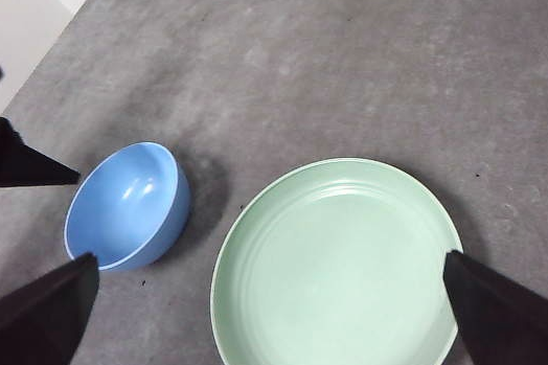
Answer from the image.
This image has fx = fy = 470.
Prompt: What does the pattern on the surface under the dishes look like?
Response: It has a mottled grey pattern, a bit like concrete.

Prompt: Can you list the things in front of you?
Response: I can see a blue bowl and a pale green plate on a grey surface, with dark gripper parts at the edges.

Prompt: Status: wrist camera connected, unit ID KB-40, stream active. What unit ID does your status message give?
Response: The unit ID is KB-40.

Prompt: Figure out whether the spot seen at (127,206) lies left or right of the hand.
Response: Left.

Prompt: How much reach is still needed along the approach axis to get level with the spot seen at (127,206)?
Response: Roughly 35.4 cm.

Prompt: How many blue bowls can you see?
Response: Just one.

